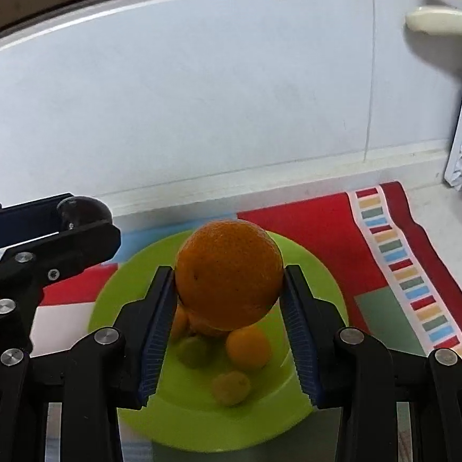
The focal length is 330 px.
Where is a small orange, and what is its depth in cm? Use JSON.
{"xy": [230, 262], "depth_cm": 9.9}
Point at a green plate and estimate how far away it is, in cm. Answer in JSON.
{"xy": [183, 416], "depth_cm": 19.3}
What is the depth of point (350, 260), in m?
0.303
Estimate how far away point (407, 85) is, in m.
0.310
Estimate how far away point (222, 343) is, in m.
0.241
